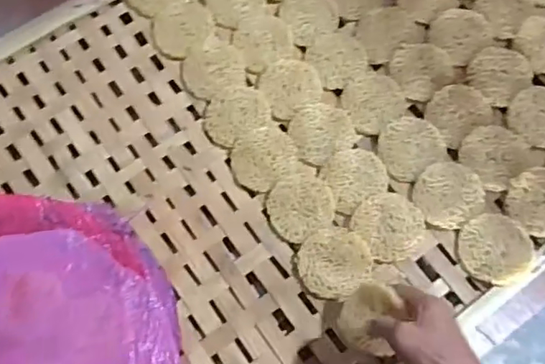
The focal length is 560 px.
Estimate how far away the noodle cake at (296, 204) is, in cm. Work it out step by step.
Endpoints: (269, 224), (330, 188)
Actual size ~ 8.3 cm
Apparent size = sqrt((330 - 269)**2 + (224 - 188)**2) = 71 px
Distance from the camera = focal length * actual size / apparent size = 560 * 8.3 / 71 = 65.5 cm
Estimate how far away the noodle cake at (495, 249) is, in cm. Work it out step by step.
Endpoints: (455, 250), (535, 250)
Actual size ~ 8.9 cm
Apparent size = 535 - 455 = 80 px
Distance from the camera = focal length * actual size / apparent size = 560 * 8.9 / 80 = 62.3 cm
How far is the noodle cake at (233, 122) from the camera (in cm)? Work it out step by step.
Endpoints: (206, 134), (264, 96)
Actual size ~ 8.6 cm
Apparent size = sqrt((264 - 206)**2 + (134 - 96)**2) = 69 px
Distance from the camera = focal length * actual size / apparent size = 560 * 8.6 / 69 = 69.8 cm
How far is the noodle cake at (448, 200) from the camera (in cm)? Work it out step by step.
Endpoints: (421, 212), (476, 173)
Actual size ~ 7.9 cm
Apparent size = sqrt((476 - 421)**2 + (212 - 173)**2) = 67 px
Distance from the camera = focal length * actual size / apparent size = 560 * 7.9 / 67 = 66.0 cm
